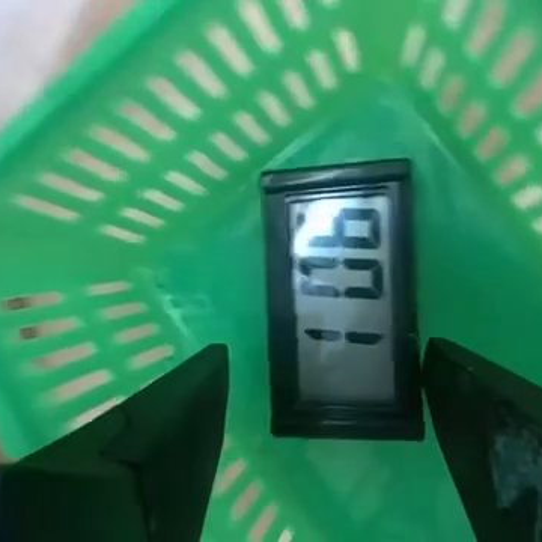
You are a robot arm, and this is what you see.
Turn this picture through a full turn: is the basket at <106, 226> then on the right or left of it? Left
If I poke the basket at <106, 226> on its left side, will it slide toward the centre of the photo? Yes
